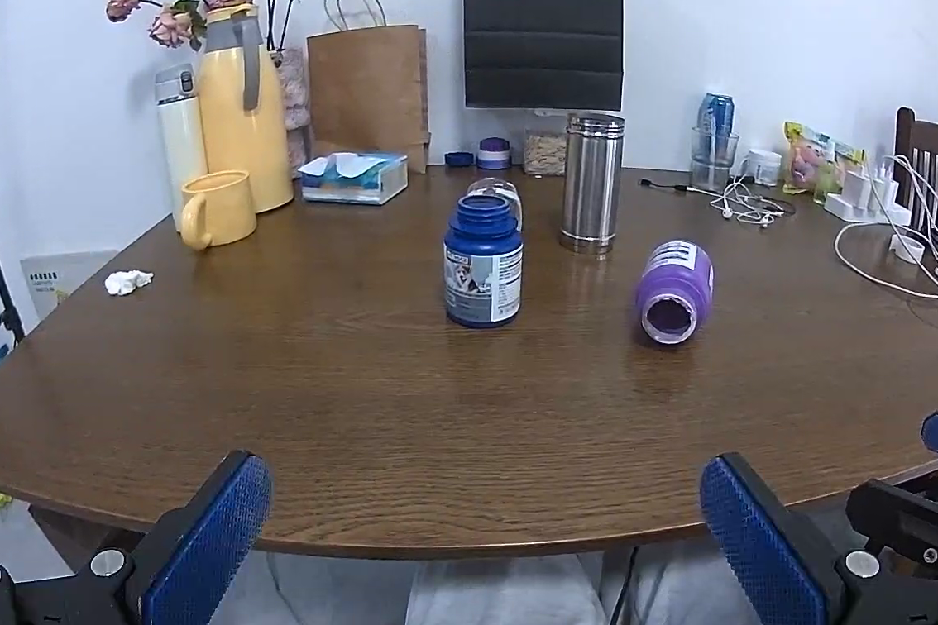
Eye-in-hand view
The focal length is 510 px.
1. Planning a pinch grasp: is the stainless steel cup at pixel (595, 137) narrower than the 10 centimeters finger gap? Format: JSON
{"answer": true}
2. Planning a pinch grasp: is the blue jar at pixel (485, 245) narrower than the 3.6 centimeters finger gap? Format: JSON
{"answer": false}
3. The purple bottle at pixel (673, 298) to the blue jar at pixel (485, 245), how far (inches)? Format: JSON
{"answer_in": 6}
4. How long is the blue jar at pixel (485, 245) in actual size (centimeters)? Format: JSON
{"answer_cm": 10}
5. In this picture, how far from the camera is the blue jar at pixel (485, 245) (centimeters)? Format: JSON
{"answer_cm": 38}
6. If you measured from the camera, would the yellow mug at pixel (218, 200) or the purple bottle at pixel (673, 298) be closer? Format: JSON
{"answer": "purple bottle"}
